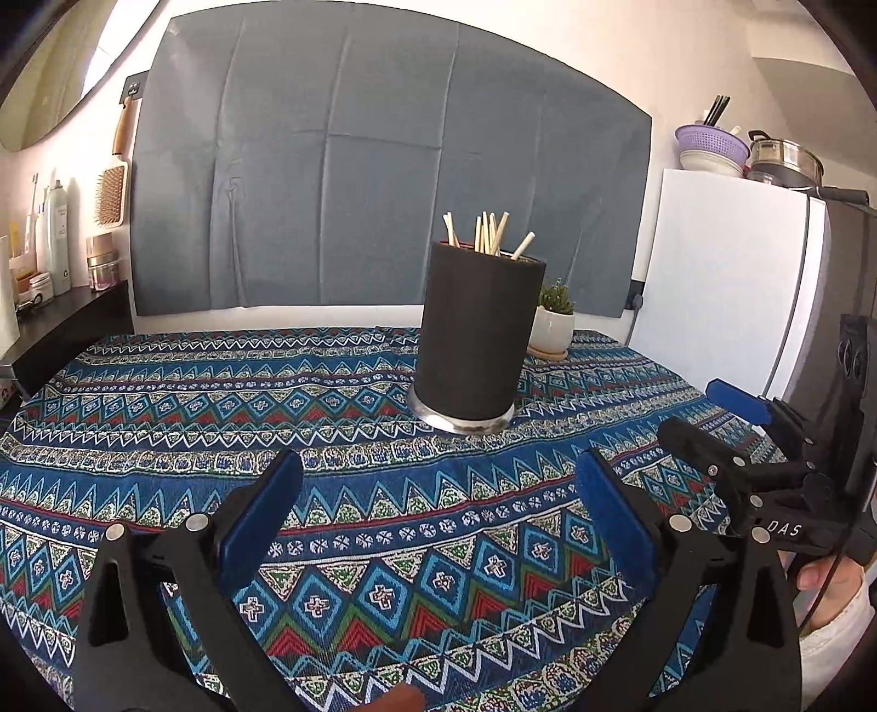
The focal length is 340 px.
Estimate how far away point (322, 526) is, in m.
0.190
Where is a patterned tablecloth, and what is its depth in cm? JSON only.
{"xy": [220, 394], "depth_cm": 29.8}
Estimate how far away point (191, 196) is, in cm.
41.6
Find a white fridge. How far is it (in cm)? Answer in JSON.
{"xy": [712, 285], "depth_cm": 62.7}
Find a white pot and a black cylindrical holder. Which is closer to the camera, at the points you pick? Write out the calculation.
White pot: at (553, 328), depth ≈ 49.6 cm
Black cylindrical holder: at (472, 339), depth ≈ 28.3 cm
Comparison: 28.3 < 49.6
Answer: black cylindrical holder
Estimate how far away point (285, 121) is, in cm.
42.0
